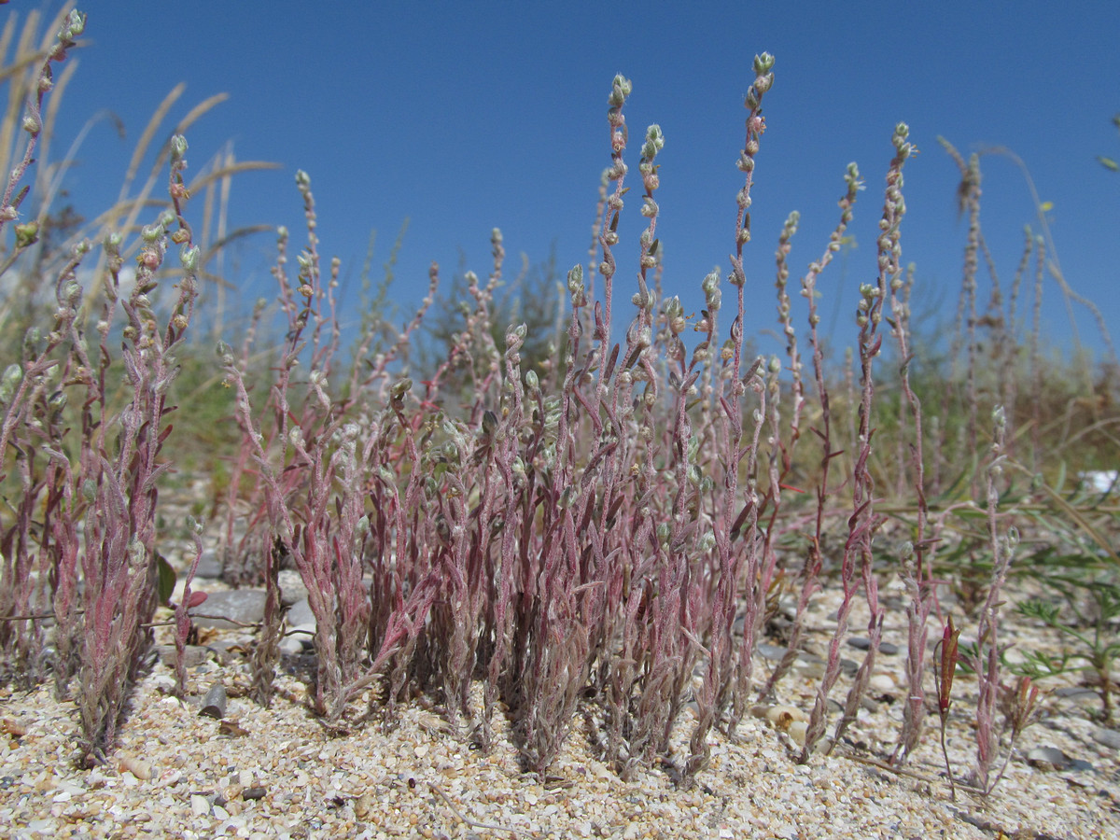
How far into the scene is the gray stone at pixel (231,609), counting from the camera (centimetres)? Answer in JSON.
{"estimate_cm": 29.2}
